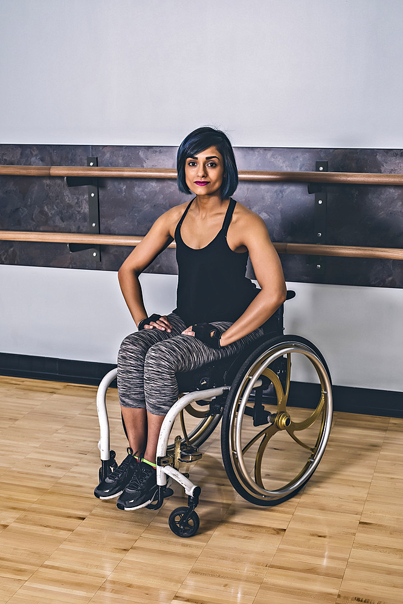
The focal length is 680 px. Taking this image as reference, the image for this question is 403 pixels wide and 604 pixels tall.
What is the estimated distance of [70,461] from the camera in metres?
2.30

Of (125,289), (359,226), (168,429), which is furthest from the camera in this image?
(359,226)

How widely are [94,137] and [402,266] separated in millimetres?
1368

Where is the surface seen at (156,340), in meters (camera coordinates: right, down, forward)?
(-0.14, 0.12, 2.04)

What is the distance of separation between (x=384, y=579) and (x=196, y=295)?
95cm

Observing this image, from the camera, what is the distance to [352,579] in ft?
5.47

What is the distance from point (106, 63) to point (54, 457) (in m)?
1.58

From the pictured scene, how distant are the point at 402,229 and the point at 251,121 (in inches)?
28.3

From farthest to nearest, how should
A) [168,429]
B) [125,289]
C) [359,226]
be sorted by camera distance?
1. [359,226]
2. [125,289]
3. [168,429]

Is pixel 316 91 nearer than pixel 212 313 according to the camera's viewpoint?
No

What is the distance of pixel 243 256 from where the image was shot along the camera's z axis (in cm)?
210

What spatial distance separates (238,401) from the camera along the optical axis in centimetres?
182

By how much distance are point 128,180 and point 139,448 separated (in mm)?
1290

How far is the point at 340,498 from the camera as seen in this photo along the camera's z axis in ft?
6.76

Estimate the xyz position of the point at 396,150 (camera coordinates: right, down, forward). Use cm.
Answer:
(72, -56, 252)

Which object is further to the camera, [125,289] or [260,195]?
[260,195]

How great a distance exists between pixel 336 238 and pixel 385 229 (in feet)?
0.62

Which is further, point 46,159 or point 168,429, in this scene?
point 46,159

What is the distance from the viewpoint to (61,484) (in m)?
2.14

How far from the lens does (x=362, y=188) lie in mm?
2582

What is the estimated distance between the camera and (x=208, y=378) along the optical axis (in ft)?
6.42

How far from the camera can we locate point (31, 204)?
3020mm

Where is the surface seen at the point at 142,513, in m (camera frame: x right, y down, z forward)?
(-0.17, 0.62, 1.98)
